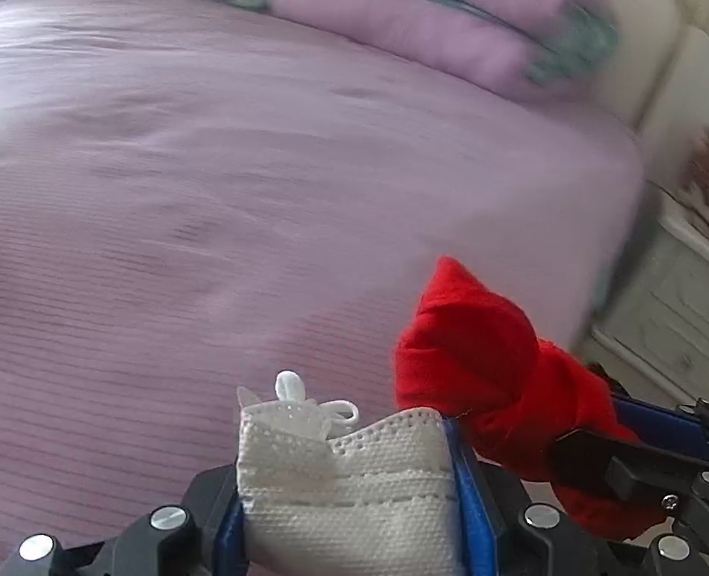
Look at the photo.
how far away is point (453, 376) from the camera in this shot
Measure in mm. Leave out the unit. 124
Need to know if point (431, 453) is further from the camera than point (113, 364). Return a boolean. false
Checking: how far is point (404, 207) from my camera right now, in mm? Leave out the unit. 306
